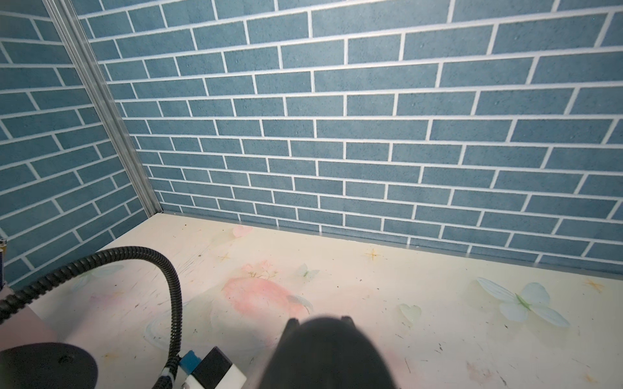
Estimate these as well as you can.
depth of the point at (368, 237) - 0.54 m.
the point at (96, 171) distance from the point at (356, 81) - 0.69 m.
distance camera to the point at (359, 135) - 0.44 m.
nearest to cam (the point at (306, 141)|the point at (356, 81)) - The point at (356, 81).
